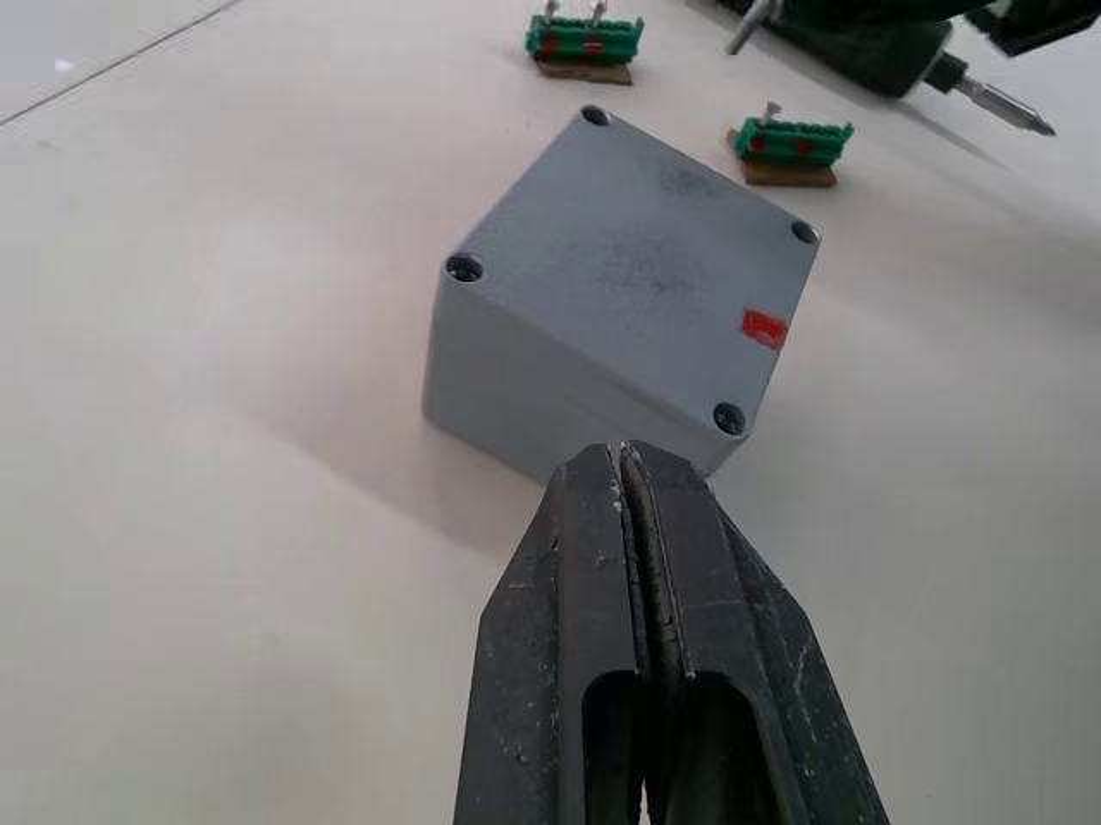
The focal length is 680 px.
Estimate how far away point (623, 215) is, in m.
0.158
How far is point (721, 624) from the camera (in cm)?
6.1
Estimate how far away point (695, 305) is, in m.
0.149
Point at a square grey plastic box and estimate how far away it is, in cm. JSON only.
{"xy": [616, 305], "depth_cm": 14.3}
